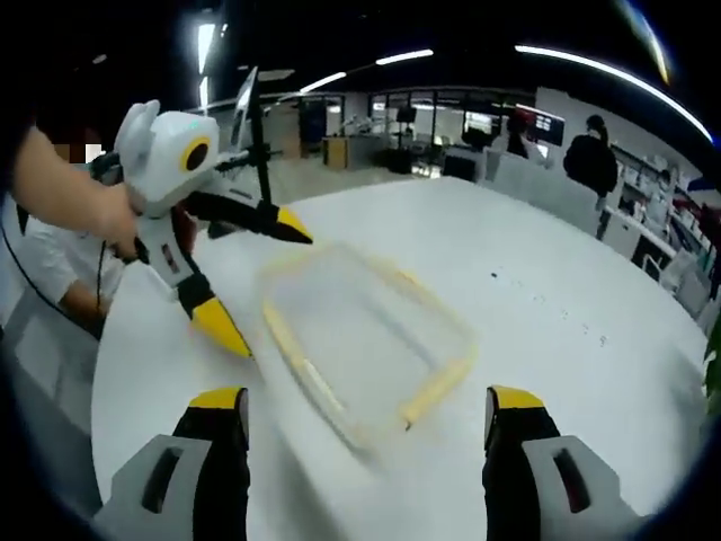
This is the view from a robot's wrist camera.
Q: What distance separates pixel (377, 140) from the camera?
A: Approximately 4.294 m.
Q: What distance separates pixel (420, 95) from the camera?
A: Approximately 3.990 m.
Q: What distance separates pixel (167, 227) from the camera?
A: Approximately 0.131 m.
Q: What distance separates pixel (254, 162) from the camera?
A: Approximately 0.631 m.
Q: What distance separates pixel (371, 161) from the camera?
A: Approximately 4.475 m.
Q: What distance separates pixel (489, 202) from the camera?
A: Approximately 0.659 m.
